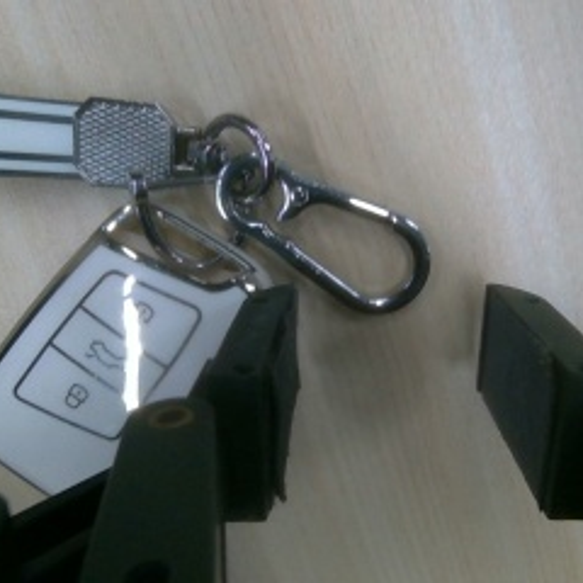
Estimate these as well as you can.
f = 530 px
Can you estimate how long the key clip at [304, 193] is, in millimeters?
close to 48 mm
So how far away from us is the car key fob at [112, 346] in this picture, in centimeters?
That's 11.7 cm.
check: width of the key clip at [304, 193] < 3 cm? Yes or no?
Yes.
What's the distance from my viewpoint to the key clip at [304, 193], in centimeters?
The camera is 11.2 cm from the key clip at [304, 193].
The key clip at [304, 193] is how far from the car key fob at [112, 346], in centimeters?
It's about 5.4 cm.
